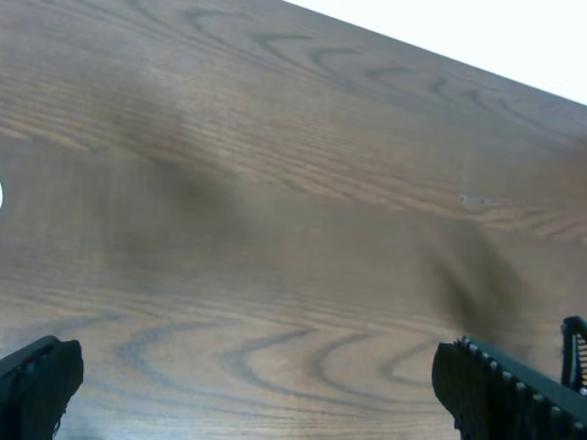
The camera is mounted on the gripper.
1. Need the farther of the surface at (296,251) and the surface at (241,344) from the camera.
The surface at (296,251)
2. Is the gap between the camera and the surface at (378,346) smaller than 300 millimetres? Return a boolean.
False
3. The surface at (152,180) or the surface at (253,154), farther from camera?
The surface at (253,154)
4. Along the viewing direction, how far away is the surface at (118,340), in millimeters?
382 millimetres
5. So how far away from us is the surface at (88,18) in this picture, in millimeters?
496 millimetres
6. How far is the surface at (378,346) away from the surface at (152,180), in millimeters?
342 millimetres
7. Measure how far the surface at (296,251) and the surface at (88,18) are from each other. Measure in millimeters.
406 millimetres
